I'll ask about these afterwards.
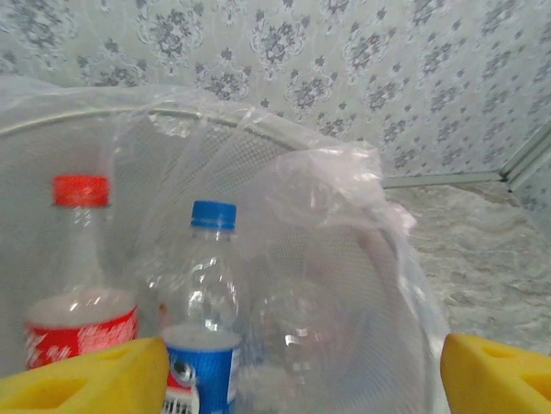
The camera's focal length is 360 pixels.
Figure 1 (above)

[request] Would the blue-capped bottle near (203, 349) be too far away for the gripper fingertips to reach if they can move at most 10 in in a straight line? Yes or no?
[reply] no
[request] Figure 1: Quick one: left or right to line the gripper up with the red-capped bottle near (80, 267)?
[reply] left
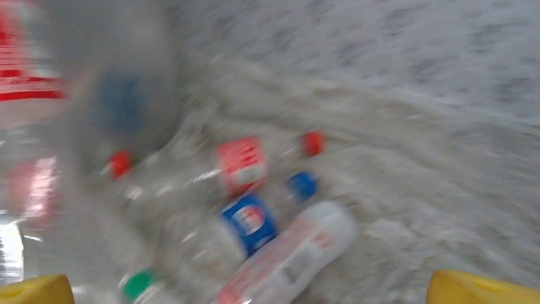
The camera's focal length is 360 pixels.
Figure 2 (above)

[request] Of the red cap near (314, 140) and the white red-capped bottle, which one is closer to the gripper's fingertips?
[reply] the white red-capped bottle
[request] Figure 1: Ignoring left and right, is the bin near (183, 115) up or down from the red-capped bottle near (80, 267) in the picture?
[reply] up
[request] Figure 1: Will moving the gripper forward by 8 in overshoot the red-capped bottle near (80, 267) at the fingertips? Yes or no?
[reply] yes
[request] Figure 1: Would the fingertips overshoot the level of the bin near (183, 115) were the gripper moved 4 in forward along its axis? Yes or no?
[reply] no
